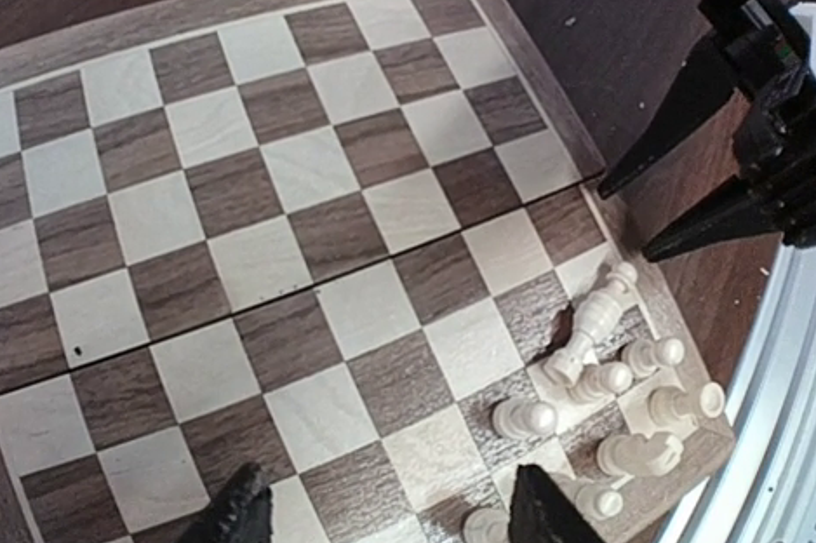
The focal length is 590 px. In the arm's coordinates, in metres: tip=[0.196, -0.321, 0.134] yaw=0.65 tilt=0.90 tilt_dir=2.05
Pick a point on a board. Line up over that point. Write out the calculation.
Board: pixel (275, 223)
Where the gripper would land: (331, 475)
Offset right in the picture ~ -0.025 m
Offset up in the picture ~ 0.088 m
Picture right, in the arm's axes = (cos(yaw), sin(yaw)) = (cos(0.65), sin(0.65)) = (0.796, 0.605)
Picture up, in the arm's axes = (-sin(yaw), cos(yaw)) = (-0.605, 0.796)
Move = offset right * picture right + offset up * picture up = -0.025 * (0.796, 0.605) + 0.088 * (-0.605, 0.796) = (-0.073, 0.055) m
Goal = tip + move = (0.196, -0.321) + (-0.073, 0.055) = (0.123, -0.266) m
Distance to move = sqrt((-0.073)**2 + 0.055**2) = 0.091 m
Lined up to begin with (within 0.02 m)? 0.091 >= 0.02, so no
